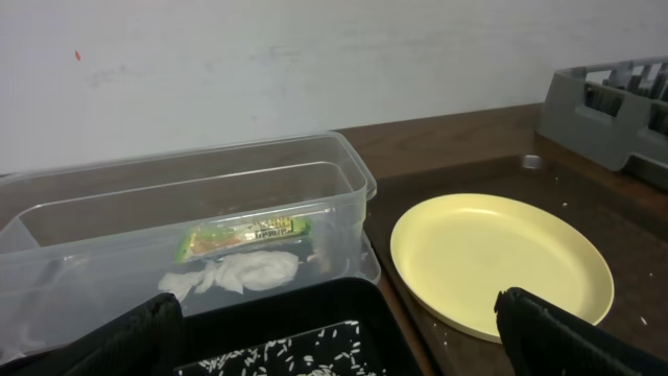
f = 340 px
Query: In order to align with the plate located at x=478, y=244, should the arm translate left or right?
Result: Right.
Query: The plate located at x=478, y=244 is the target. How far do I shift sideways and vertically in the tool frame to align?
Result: 14.4 cm to the right and 13.0 cm down.
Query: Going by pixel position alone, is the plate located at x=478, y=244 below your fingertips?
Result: No.
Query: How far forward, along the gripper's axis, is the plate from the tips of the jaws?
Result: 21.2 cm.
